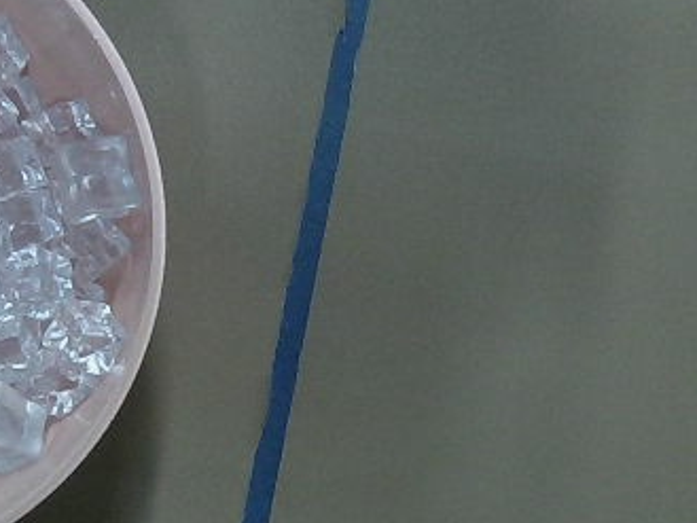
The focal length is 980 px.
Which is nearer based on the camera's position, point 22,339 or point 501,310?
point 22,339

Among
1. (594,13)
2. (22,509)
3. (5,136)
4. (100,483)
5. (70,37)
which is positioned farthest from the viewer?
(594,13)

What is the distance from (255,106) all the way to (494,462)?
0.536 ft

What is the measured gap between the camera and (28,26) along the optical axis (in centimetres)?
31.3

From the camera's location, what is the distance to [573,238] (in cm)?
38.2

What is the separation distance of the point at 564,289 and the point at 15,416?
206 millimetres

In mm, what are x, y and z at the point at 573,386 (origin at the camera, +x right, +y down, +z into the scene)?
(85, 48, 379)

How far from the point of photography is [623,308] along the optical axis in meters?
0.382

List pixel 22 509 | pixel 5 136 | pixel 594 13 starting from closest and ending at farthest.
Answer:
pixel 22 509 < pixel 5 136 < pixel 594 13

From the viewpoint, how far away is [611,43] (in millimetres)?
387

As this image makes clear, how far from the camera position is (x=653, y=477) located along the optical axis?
37.9cm

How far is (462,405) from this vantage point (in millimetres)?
375

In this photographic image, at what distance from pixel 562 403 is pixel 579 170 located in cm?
8.8

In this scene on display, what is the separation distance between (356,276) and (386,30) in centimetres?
9.4

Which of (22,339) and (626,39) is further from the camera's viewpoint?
(626,39)

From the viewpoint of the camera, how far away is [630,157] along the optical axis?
38.5 centimetres

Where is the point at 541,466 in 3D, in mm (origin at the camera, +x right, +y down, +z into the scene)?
(73, 78, 376)

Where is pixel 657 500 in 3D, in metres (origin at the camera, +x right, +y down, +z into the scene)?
(0.117, 0.091, 0.378)

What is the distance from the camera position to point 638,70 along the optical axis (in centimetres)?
38.7

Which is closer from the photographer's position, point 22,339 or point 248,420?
point 22,339

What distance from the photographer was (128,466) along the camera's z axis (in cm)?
36.4

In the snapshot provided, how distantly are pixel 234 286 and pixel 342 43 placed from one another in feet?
0.331

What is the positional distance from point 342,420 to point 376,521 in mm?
41
